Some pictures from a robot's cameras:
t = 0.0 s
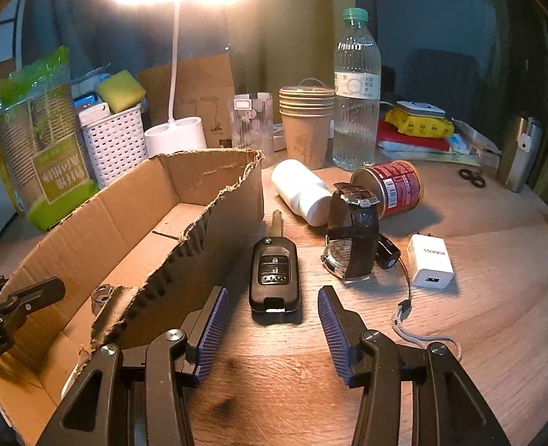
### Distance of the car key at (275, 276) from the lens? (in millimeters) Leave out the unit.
159

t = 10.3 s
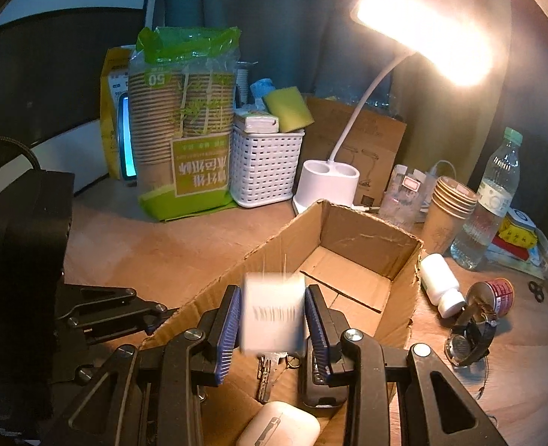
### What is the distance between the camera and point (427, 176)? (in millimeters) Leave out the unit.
388

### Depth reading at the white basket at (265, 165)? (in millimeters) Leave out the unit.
318

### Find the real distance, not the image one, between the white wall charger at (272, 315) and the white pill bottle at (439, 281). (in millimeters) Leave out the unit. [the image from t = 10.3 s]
223

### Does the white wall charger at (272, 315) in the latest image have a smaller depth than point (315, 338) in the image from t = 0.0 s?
Yes

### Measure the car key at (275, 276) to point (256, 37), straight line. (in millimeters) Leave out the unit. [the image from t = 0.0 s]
437

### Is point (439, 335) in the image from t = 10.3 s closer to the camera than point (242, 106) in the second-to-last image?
Yes

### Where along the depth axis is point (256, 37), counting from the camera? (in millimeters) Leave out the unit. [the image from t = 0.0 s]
342

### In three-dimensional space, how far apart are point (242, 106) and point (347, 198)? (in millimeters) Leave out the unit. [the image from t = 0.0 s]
197

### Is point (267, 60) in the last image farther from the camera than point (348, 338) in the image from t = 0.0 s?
Yes

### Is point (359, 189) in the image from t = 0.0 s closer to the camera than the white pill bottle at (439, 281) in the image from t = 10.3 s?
Yes

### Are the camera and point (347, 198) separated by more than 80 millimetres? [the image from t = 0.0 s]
Yes

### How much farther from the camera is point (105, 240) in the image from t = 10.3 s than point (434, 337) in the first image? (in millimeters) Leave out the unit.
134

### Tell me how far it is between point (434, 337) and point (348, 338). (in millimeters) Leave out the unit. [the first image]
104

